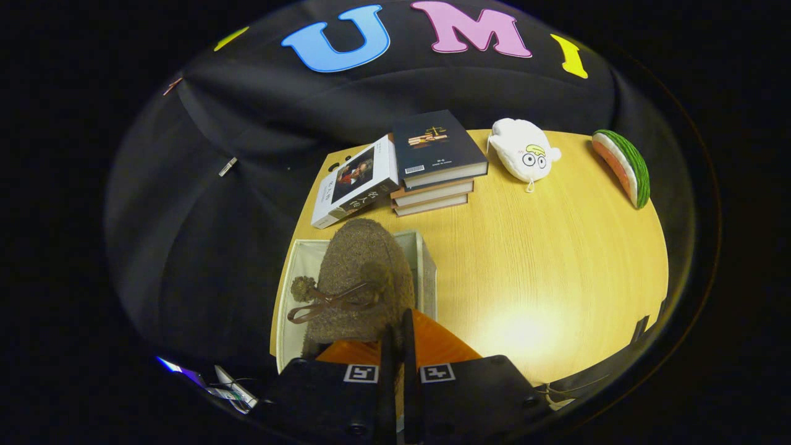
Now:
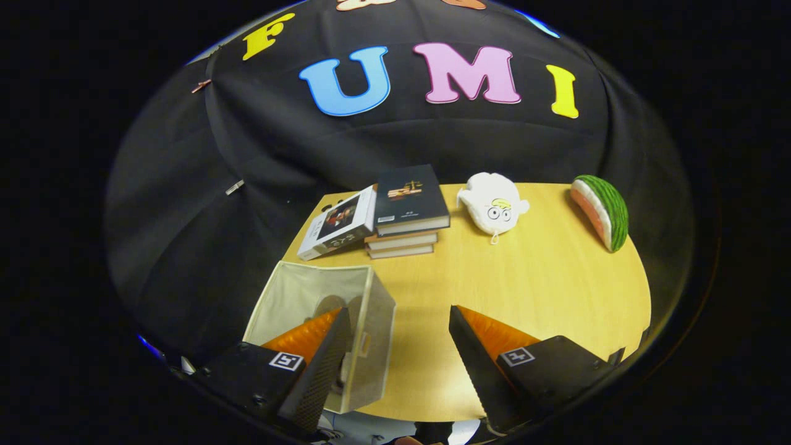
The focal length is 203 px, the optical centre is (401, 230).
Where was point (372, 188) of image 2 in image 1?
[387, 138]
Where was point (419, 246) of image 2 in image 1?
[453, 197]
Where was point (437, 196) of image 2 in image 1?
[467, 141]
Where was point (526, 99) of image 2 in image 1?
[537, 56]
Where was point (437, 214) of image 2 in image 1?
[474, 160]
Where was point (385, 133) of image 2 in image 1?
[390, 83]
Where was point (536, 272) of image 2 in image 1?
[574, 225]
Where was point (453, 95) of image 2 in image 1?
[462, 46]
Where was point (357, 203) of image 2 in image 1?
[373, 156]
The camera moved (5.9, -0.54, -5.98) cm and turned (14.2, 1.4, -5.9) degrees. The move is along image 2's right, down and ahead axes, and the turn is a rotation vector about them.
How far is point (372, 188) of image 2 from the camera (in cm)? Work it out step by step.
Match in image 1: (387, 138)
Lens distortion: too large to triangulate
Estimated depth ≈ 56.7 cm
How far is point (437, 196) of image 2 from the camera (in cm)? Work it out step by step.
Match in image 1: (467, 141)
Lens distortion: too large to triangulate
Estimated depth ≈ 48.3 cm
